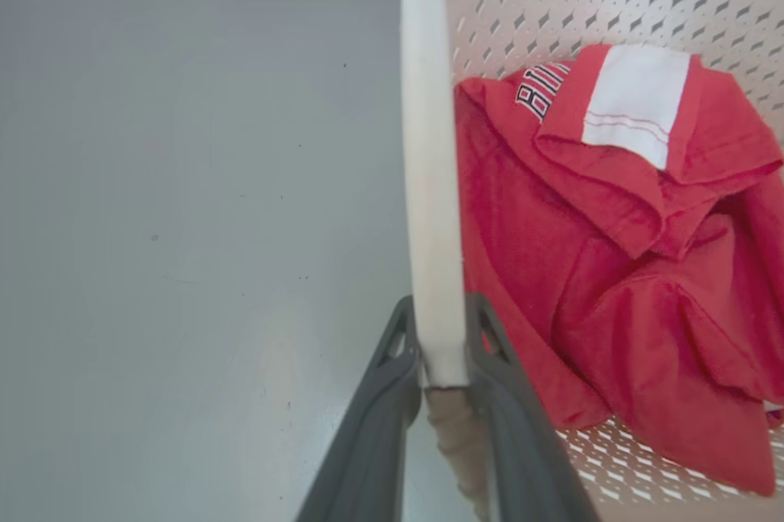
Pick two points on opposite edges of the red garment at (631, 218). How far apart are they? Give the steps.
True size ~ 17.8 cm
Edge pixels: (615, 47), (654, 449)
Apparent size = sqrt((654 - 615)**2 + (449 - 47)**2) = 404 px
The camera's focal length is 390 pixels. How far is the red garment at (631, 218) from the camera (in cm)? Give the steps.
Distance from the camera = focal length * true size / apparent size = 390 * 17.8 / 404 = 17.2 cm
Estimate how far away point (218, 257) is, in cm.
20.4
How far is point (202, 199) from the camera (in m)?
0.207
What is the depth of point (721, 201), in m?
0.193
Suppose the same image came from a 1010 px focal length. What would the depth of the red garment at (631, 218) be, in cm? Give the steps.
Distance from the camera = focal length * true size / apparent size = 1010 * 17.8 / 404 = 44.5 cm
